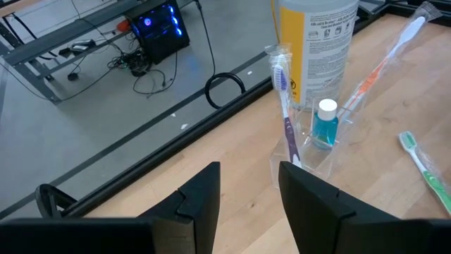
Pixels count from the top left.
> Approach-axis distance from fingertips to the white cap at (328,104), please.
Roughly 20.0 centimeters ahead of the tips.
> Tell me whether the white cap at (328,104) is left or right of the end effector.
Right, I think.
